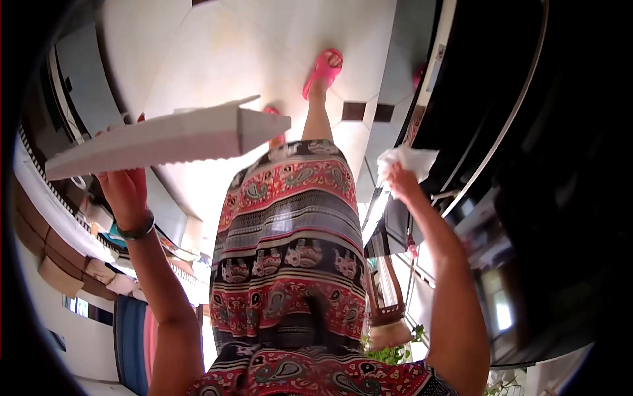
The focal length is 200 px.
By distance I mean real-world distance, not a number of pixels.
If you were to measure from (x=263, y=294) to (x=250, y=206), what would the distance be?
7.96 inches

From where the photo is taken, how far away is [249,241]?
1.380ft

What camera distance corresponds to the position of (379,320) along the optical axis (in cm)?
102.9

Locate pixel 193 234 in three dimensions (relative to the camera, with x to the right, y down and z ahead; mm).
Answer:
(-902, 304, 1181)

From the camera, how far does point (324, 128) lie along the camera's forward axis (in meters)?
0.592

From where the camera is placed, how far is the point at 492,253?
6.456ft

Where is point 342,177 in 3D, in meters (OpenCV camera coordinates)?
(0.046, -0.031, 0.471)

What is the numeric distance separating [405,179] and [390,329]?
100.8 cm

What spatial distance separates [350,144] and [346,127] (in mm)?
80

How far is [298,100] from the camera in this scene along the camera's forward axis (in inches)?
29.42

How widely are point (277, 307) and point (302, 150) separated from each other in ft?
1.203

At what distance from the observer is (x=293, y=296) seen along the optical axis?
35.1cm

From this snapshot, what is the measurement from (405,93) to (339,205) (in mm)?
616

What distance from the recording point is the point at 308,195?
416 mm

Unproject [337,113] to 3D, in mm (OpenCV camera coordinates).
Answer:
(61, -329, 830)

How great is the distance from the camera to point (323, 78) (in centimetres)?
63.7

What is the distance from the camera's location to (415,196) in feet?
1.736
